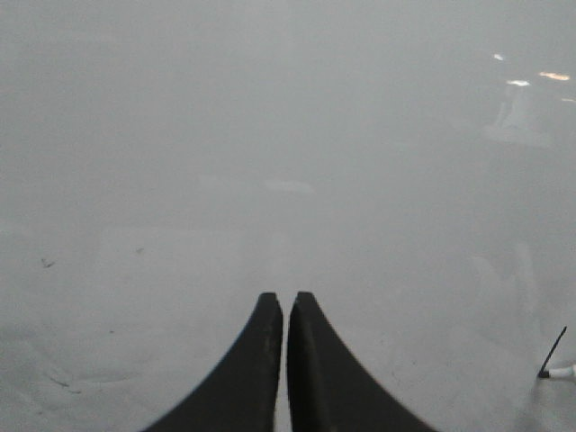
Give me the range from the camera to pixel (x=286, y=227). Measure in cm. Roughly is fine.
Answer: about 20 centimeters
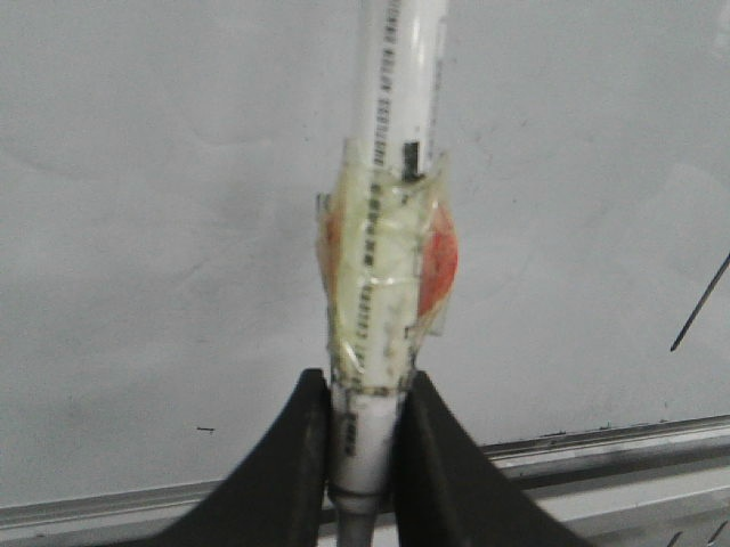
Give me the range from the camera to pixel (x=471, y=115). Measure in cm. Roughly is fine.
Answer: about 16 centimeters
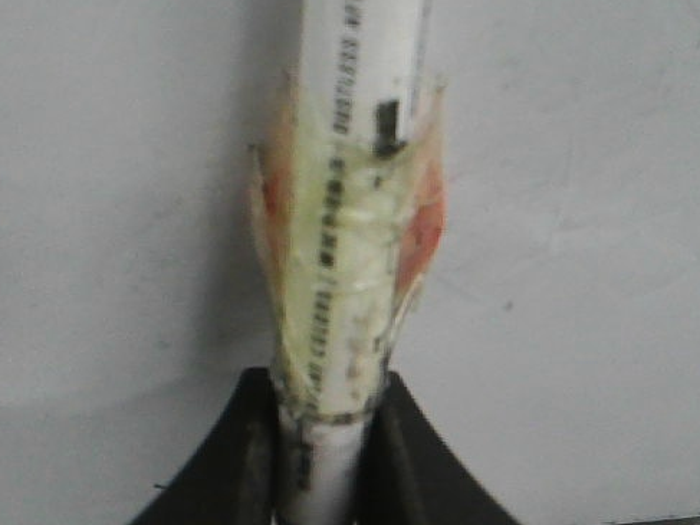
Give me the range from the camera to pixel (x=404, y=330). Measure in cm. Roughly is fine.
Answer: about 14 centimeters
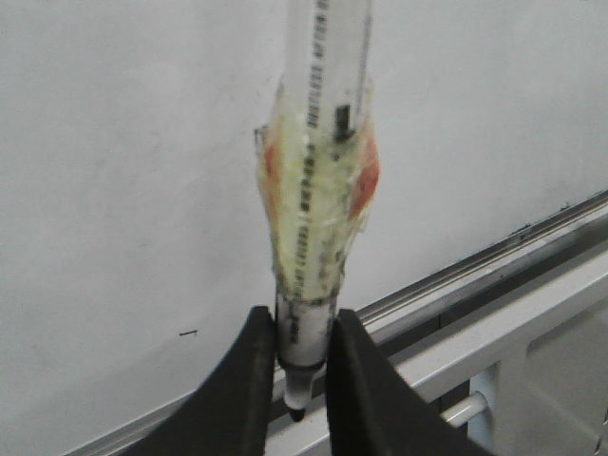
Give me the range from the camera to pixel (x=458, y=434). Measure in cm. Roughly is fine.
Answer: about 7 centimeters
